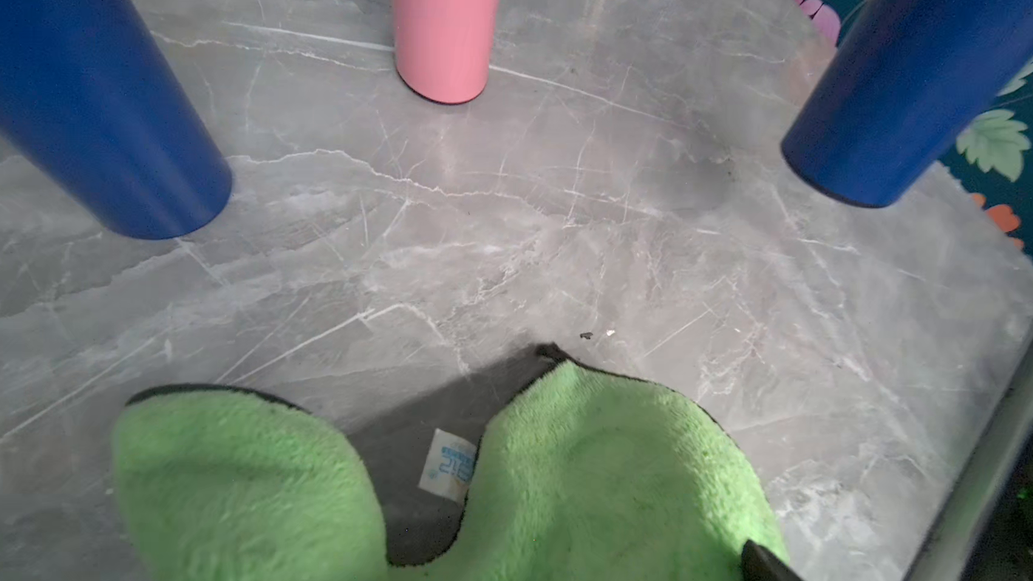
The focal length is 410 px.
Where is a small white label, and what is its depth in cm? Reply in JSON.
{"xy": [447, 473], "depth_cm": 21.1}
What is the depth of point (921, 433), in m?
0.305
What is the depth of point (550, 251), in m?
0.273
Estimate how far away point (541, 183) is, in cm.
29.0
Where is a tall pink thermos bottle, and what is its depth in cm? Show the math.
Location: (443, 0)
Opposite edges: (395, 36), (492, 36)
Size in pixels = 492 - 395 = 97 px
Actual size: about 6.0 cm
Distance = focal length * actual size / size in pixels = 410 * 6.0 / 97 = 25.4 cm
